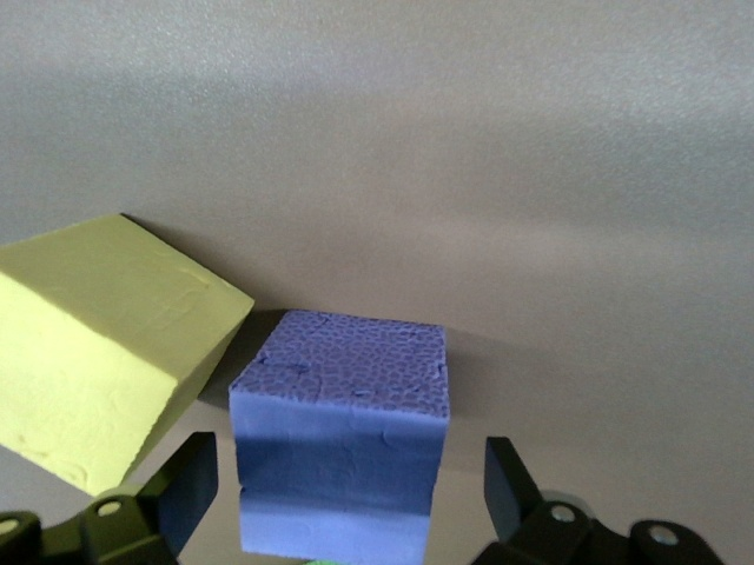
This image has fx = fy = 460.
Q1. A caption banner slides in from one edge of the photo. From which edge, top or bottom, must it come to cover the yellow block at (100, 341) before the light blue block at (342, 446)?
1. bottom
2. top
A1. 2

Q2. From the camera's view, if the gripper moved a little rightward, would the space between it and the yellow block at (100, 341) get smaller or larger?
1. larger
2. smaller
A2. 1

Q3. A tray lid slides in from the camera's right side. Which is hidden last: the light blue block at (342, 446) or the yellow block at (100, 341)?
1. the light blue block
2. the yellow block
A3. 2

